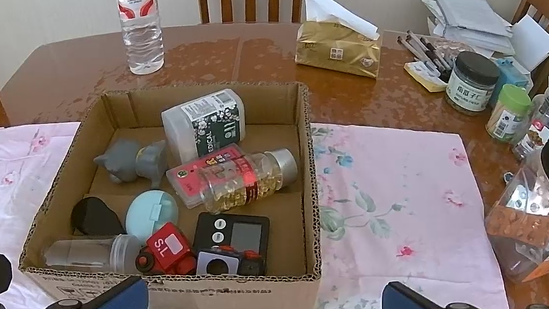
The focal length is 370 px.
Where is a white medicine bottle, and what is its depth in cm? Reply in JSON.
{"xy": [206, 123], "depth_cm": 36.6}
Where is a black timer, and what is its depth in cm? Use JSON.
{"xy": [232, 233], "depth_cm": 33.2}
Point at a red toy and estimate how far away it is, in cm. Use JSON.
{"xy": [168, 250], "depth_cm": 29.6}
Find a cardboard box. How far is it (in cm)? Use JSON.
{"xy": [186, 290], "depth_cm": 26.0}
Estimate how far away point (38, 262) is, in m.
0.275
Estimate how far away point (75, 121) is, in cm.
47.9
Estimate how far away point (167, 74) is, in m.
0.540
